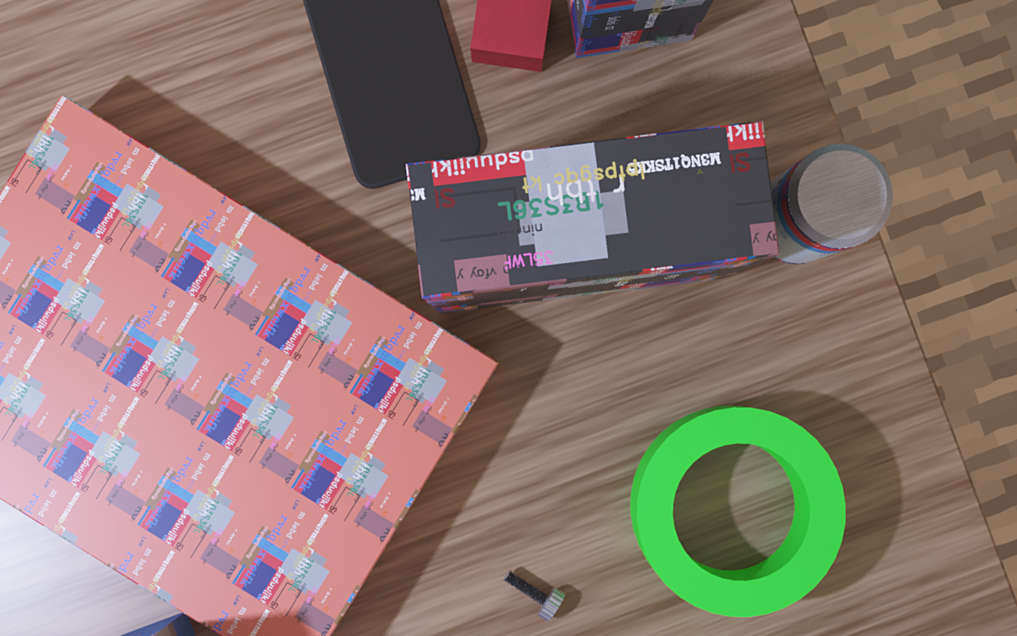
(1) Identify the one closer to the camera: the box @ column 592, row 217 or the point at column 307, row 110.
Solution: It looks like the box @ column 592, row 217 is nearer.
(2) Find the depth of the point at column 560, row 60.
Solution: 96.9 centimeters or so.
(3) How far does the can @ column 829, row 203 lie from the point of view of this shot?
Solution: Somewhere near 83.2 centimeters.
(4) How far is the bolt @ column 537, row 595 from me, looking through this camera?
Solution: Close to 94.6 centimeters.
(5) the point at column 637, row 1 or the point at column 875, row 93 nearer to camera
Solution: The point at column 637, row 1, it seems.
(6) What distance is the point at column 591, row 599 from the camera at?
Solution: Depth: 95.9 centimeters.
